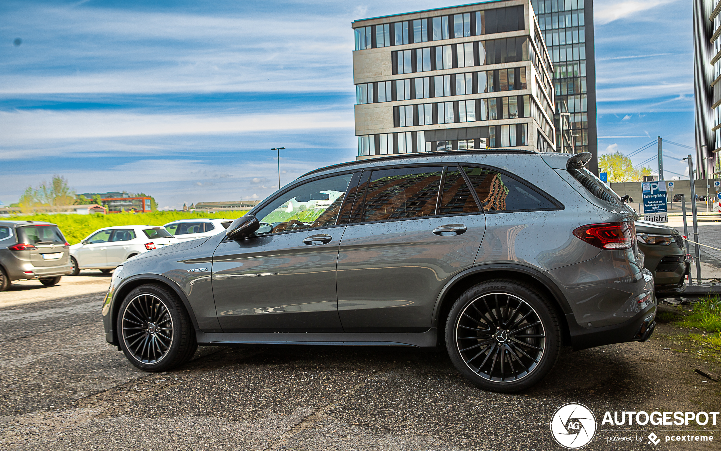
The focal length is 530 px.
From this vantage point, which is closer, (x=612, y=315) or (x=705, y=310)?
(x=612, y=315)

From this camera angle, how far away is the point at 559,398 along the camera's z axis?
140 inches

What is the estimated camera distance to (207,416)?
3.45 meters

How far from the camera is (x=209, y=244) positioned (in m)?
4.57

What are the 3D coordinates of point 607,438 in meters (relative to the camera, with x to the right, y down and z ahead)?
(1.38, 1.19, 2.98)

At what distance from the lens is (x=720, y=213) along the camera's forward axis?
30688 mm

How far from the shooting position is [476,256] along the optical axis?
12.1 feet

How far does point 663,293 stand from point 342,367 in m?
3.81

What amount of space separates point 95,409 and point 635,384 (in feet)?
12.4

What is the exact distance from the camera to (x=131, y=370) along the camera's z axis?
4707 millimetres

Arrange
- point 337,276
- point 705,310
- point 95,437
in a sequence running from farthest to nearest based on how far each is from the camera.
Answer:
1. point 705,310
2. point 337,276
3. point 95,437

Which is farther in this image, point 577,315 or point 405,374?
point 405,374

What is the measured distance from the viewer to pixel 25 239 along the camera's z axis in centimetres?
1241

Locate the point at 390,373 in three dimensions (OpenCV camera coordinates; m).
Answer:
(0.24, 1.18, 4.25)

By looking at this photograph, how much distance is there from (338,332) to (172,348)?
4.77 ft

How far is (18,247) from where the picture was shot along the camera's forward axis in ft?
40.0

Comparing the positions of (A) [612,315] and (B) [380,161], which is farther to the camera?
(B) [380,161]

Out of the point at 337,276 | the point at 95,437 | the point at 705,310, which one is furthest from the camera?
the point at 705,310

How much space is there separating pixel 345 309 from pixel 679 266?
408cm

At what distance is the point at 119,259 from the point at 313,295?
12870mm

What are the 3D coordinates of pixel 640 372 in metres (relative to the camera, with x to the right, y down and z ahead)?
(2.15, 1.13, 4.11)

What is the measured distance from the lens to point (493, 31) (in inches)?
2355

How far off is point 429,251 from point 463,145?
5979cm
